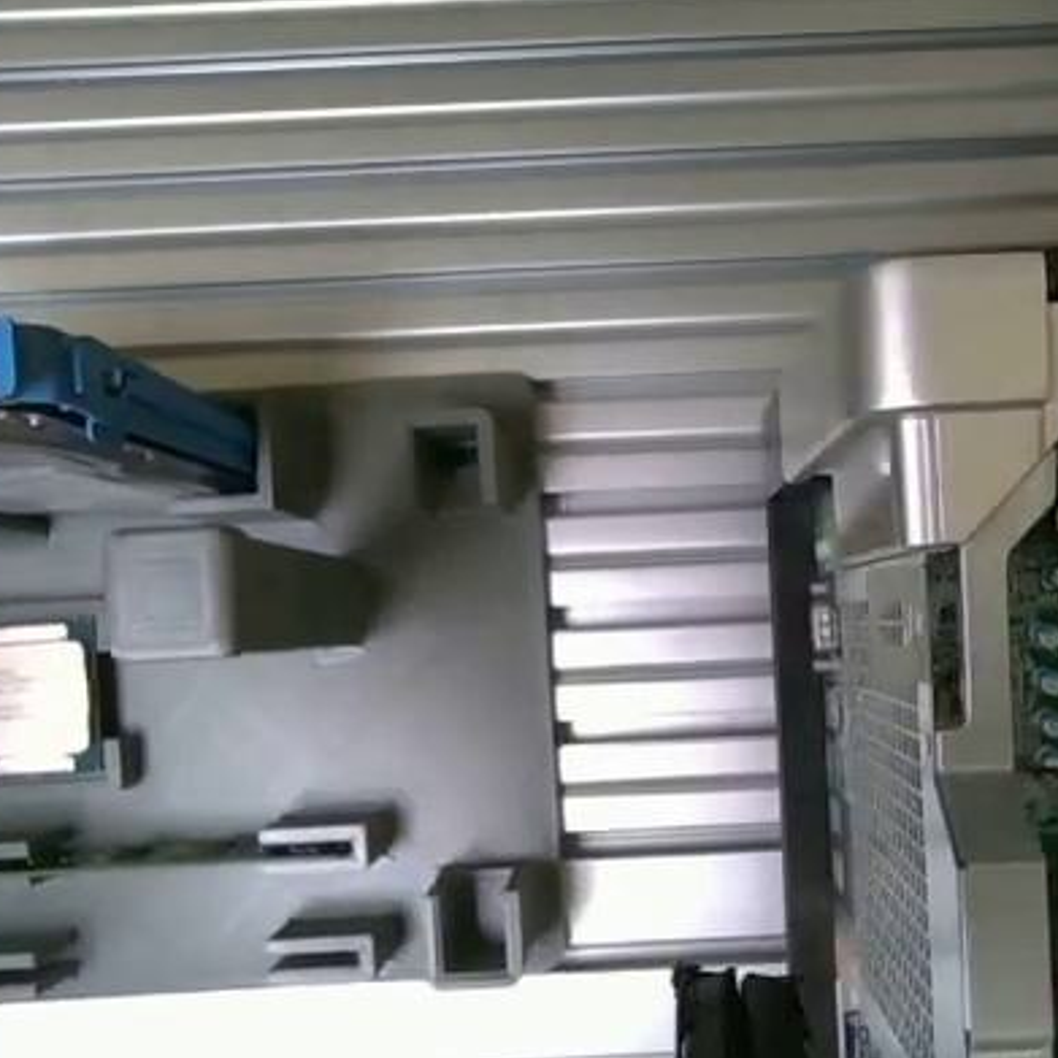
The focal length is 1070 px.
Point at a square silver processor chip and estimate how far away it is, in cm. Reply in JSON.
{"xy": [31, 715], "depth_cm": 35.0}
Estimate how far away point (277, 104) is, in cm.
37.7
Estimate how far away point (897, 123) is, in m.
0.379
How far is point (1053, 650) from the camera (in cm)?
35.4
